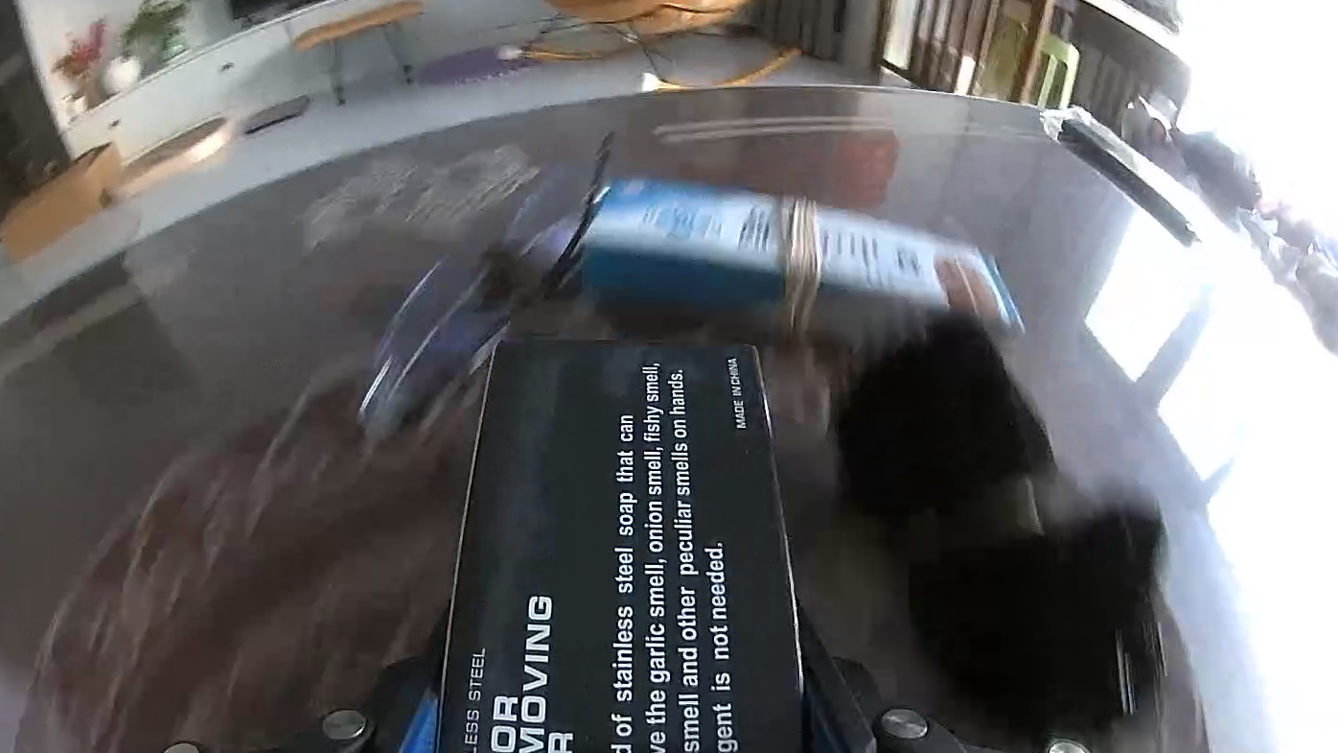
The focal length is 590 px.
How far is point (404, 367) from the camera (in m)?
0.17
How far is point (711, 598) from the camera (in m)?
0.09
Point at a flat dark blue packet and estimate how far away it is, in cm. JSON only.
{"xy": [442, 341], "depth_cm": 17.9}
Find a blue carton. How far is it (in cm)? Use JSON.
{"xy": [787, 255], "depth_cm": 16.7}
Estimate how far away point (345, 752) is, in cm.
6.4
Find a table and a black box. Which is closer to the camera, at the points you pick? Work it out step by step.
Table: pixel (183, 562), depth ≈ 13.5 cm
Black box: pixel (624, 591), depth ≈ 8.6 cm
Compare the depths: 8.6 < 13.5
Closer: black box
